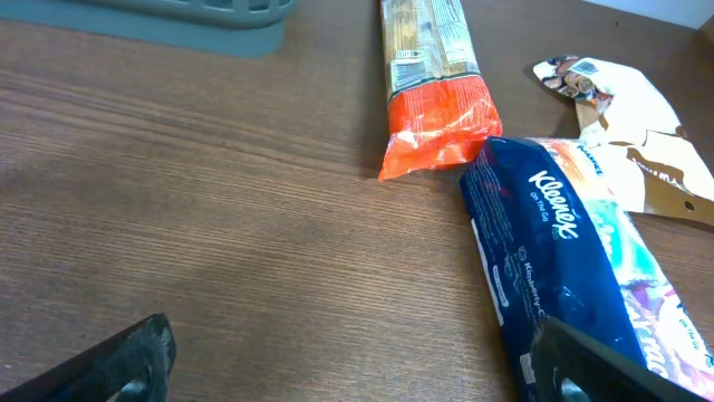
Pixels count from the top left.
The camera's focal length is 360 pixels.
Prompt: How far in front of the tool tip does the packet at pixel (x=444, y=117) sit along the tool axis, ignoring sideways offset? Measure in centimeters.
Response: 16.5 cm

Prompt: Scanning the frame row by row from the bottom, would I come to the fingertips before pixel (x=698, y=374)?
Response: no

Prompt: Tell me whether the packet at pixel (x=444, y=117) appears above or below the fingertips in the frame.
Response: above

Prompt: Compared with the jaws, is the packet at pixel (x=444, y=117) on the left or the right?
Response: right

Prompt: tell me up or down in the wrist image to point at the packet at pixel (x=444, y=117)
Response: up

